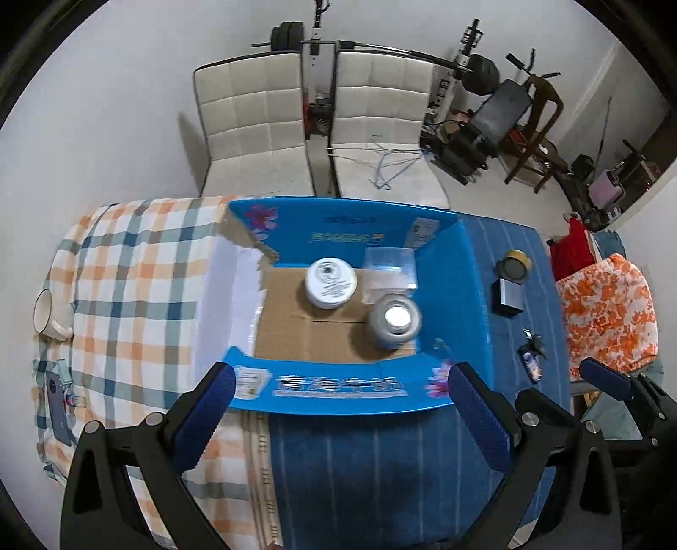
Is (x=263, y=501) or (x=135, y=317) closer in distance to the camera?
(x=263, y=501)

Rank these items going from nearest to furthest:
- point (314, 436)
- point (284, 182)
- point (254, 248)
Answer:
point (314, 436), point (254, 248), point (284, 182)

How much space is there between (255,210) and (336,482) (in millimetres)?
400

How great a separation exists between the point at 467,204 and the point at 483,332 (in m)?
1.53

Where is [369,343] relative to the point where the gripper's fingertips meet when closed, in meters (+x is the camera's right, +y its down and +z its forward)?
(0.042, 0.049, 0.245)

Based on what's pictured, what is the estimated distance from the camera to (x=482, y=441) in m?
0.07

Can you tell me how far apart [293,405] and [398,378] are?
0.14 metres

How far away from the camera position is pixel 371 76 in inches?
28.51

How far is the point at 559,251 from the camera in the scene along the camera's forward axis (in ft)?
4.40

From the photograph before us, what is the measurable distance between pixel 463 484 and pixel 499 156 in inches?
98.19

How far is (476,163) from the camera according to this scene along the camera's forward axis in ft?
4.70

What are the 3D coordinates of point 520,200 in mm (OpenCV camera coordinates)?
(1444, -691, 1635)

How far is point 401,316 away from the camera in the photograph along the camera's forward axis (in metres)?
0.33

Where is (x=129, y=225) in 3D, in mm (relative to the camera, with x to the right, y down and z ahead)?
(-440, -127, 393)

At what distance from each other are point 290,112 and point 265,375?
36.69 inches

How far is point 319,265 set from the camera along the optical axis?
0.37 metres

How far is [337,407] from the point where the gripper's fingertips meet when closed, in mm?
148

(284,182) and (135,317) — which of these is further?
(284,182)

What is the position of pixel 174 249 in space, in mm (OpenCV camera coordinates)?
(-304, -67, 401)

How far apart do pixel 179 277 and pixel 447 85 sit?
209.4 cm

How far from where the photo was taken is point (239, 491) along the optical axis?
270 mm

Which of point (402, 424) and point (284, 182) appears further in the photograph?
point (284, 182)

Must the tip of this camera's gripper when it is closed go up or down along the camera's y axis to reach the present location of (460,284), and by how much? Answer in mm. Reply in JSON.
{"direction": "up", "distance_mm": 37}

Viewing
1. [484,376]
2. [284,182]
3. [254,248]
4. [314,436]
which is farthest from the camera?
[284,182]

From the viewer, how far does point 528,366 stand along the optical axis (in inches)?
14.81

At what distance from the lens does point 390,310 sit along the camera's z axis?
13.23 inches

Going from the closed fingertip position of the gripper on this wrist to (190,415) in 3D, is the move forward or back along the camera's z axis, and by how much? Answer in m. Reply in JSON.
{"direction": "back", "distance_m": 0.060}
